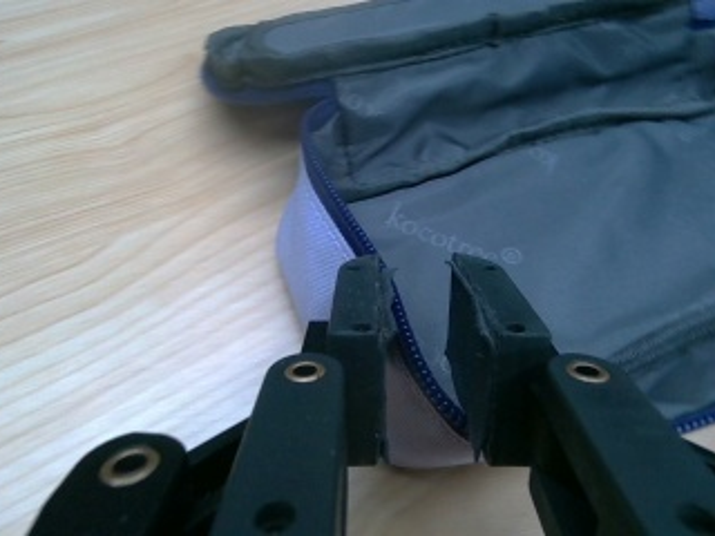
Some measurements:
closer to viewer the case at x=566, y=224 vs the spot at x=322, y=273: the spot at x=322, y=273
Distance (the spot at x=570, y=278, the case at x=566, y=224): 0.9 inches
the spot at x=550, y=54 camera range: 7.7 inches
Distance (the spot at x=586, y=50, the spot at x=161, y=391): 8.2 inches
the spot at x=427, y=284 → the spot at x=39, y=251 length: 5.1 inches
camera range to the spot at x=161, y=391: 5.3 inches
distance camera to the spot at x=427, y=284: 6.2 inches
